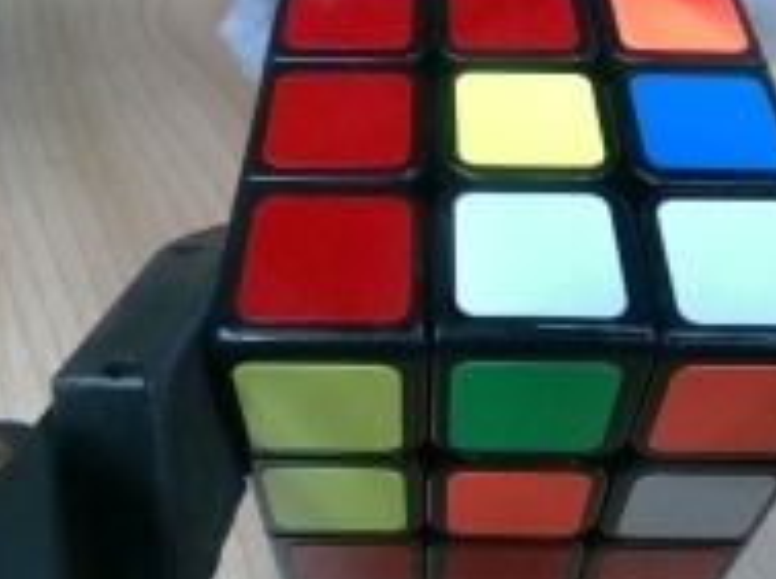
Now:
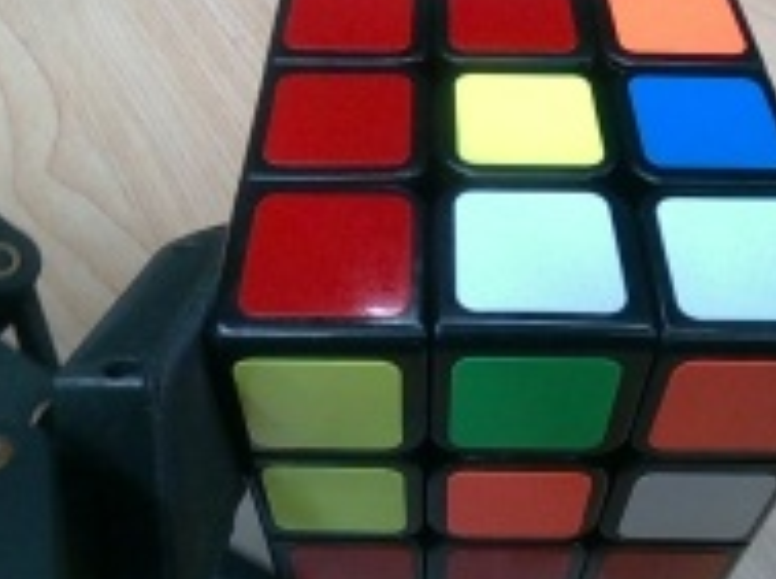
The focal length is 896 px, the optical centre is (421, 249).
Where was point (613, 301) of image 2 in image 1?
moved
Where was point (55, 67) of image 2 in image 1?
out of view
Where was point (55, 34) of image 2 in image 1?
out of view
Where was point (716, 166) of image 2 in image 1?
on the gripper
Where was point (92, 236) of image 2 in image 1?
hidden
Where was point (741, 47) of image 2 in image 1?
on the gripper
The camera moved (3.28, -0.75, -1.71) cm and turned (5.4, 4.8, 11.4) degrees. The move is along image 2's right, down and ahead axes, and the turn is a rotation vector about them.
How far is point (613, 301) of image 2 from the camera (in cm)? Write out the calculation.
In image 1: it moved, so can't triangulate
Estimated depth ~ 6.7 cm
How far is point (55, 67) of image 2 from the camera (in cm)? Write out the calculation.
In image 1: out of view, so can't triangulate
Estimated depth ~ 28.3 cm
